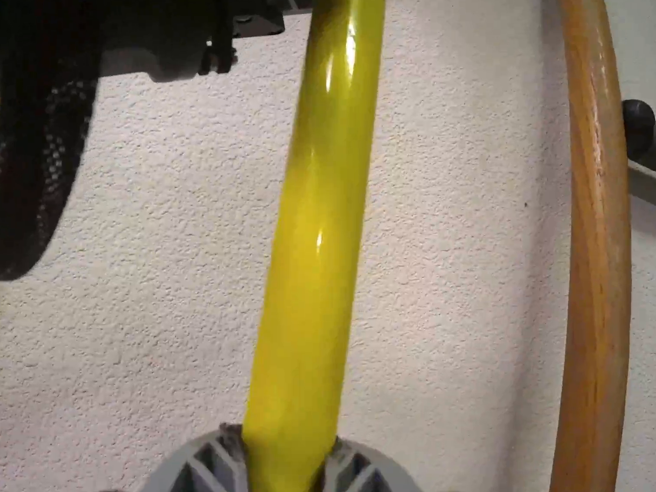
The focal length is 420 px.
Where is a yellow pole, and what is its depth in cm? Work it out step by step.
Position in the image: (290, 427)
Edges: (265, 296), (351, 309)
Apparent size = sqrt((351 - 265)**2 + (309 - 296)**2) = 87 px
True size ~ 2.3 cm
Distance = focal length * true size / apparent size = 420 * 2.3 / 87 = 11.1 cm
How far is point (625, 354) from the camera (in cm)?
20.4
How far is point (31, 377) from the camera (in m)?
0.267
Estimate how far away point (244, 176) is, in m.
0.285
